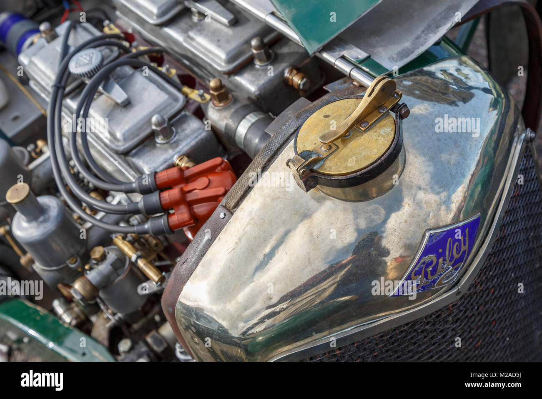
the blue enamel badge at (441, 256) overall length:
112 millimeters
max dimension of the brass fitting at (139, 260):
78 millimeters
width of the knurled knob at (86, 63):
46 millimeters
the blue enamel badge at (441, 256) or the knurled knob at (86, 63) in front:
the blue enamel badge
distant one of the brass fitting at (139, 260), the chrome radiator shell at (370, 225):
the brass fitting
